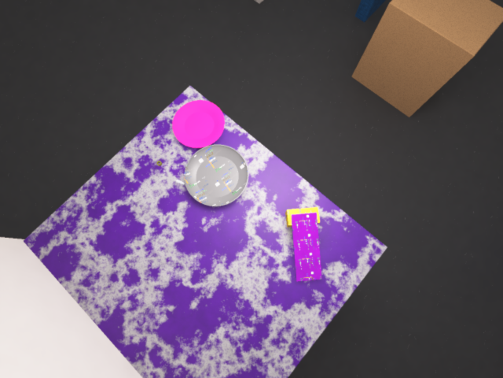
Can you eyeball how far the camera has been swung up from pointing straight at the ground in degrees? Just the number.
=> 15
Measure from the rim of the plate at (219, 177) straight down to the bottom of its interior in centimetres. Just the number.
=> 2.6
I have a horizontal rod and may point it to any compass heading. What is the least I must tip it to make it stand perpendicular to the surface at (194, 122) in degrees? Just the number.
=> 90
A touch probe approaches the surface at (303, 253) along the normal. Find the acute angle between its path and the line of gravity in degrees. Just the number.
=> 17
